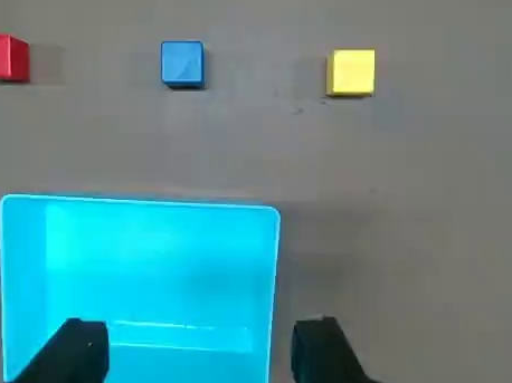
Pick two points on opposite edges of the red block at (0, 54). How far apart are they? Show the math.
Real span ≈ 5.5 cm
Opposite edges: (0, 34), (0, 80)
Span in pixels = 80 − 34 = 46 px
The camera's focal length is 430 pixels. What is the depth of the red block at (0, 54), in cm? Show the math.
Depth = focal length × real span ÷ span in pixels = 430 × 5.5 ÷ 46 = 51.4 cm
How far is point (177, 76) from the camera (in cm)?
51.4
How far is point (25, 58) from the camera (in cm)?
55.4
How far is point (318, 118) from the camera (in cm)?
57.1
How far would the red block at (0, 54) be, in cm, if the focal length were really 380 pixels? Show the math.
Depth = focal length × real span ÷ span in pixels = 380 × 5.5 ÷ 46 = 45.4 cm
